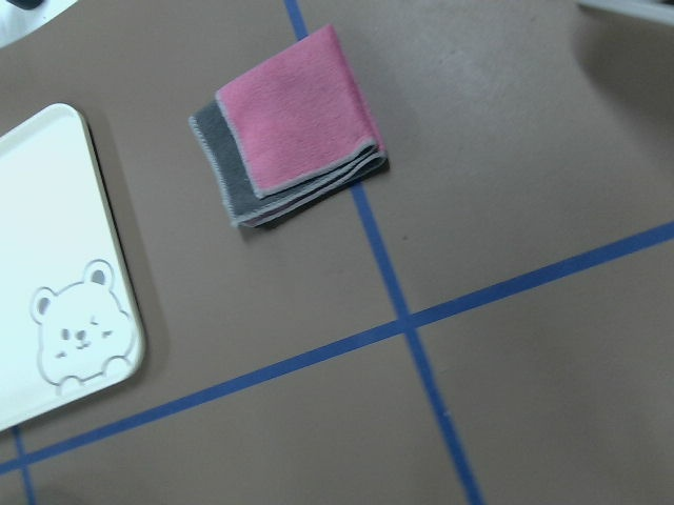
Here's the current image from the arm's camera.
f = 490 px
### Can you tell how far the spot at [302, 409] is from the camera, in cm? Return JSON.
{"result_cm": 35.9}

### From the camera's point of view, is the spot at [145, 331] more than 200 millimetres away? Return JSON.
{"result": true}

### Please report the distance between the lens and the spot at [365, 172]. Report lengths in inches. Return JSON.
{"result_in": 13.9}

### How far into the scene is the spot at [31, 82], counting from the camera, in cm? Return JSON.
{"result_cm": 48.7}

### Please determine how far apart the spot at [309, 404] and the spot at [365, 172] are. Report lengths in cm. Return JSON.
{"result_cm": 17.6}

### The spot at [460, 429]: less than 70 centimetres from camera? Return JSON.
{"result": true}

